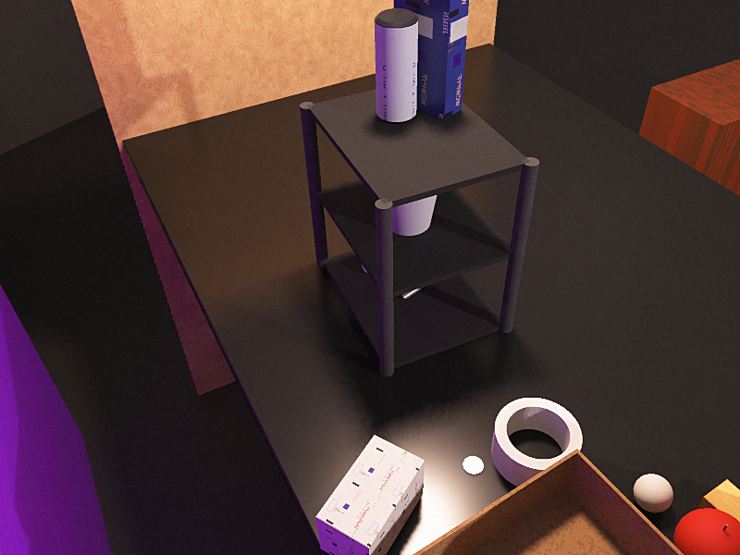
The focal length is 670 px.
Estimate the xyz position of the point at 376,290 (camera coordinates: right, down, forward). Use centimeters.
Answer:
(0.9, 2.1, 106.4)

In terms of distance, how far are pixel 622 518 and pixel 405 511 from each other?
0.778ft

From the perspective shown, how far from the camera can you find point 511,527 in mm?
775

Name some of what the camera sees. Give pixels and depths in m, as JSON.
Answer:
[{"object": "coin", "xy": [473, 465], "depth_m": 0.837}, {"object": "box", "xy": [371, 501], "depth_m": 0.727}, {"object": "ball", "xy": [653, 493], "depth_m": 0.762}]

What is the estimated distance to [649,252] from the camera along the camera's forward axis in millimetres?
1128

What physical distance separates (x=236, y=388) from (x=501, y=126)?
3.701 ft

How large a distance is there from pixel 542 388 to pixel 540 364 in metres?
0.043

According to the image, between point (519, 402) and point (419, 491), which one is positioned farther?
point (519, 402)

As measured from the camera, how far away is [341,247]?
116.0cm

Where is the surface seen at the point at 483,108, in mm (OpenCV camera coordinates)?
(252, -376, 1502)

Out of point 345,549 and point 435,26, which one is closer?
point 345,549

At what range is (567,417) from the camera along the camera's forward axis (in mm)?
830

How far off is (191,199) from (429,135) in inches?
23.05

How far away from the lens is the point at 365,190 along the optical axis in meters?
1.023

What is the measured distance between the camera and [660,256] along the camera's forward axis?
1118 mm

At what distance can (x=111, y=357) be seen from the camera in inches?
84.80

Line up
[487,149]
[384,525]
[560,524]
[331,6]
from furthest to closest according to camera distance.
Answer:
[331,6]
[487,149]
[560,524]
[384,525]

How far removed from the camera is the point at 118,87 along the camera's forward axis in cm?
137.6
